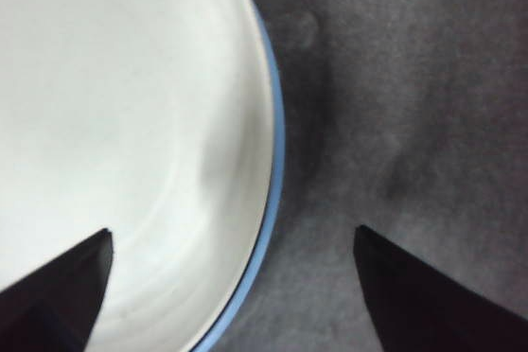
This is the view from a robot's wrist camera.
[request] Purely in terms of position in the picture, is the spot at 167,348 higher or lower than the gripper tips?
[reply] lower
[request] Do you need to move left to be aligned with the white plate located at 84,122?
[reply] yep
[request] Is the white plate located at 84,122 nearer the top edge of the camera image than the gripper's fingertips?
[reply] yep
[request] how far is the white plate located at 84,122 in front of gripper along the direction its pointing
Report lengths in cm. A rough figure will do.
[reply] 6
